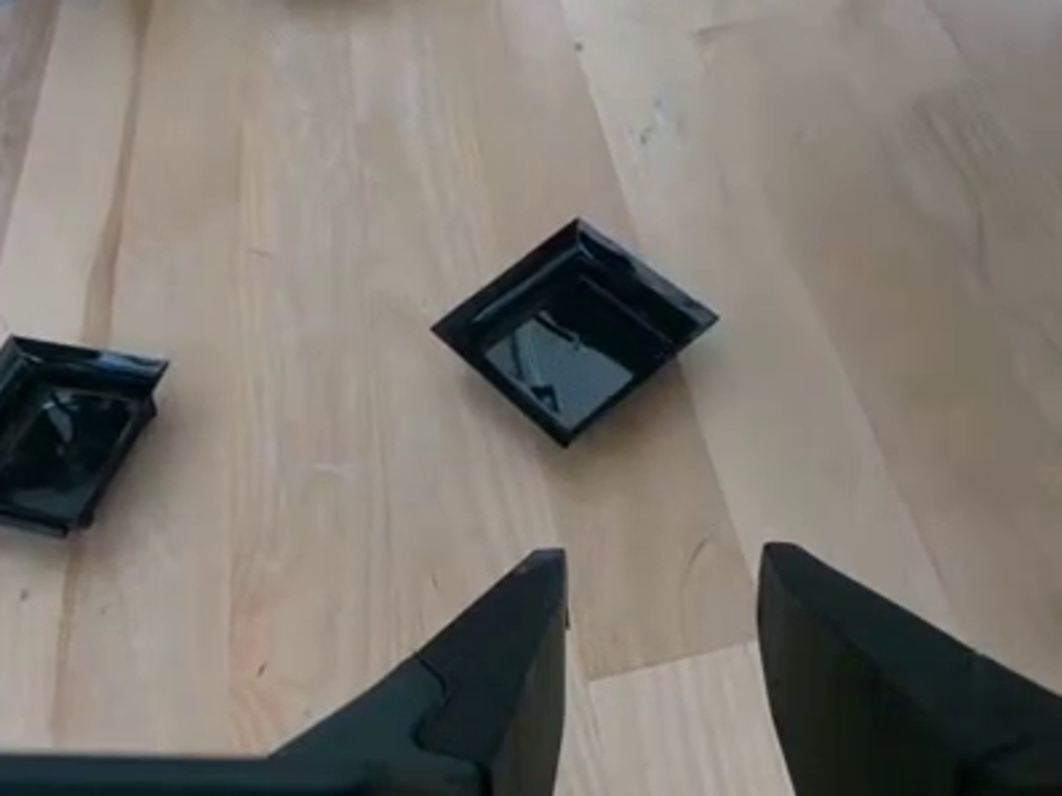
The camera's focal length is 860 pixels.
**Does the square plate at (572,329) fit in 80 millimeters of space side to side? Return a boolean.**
True

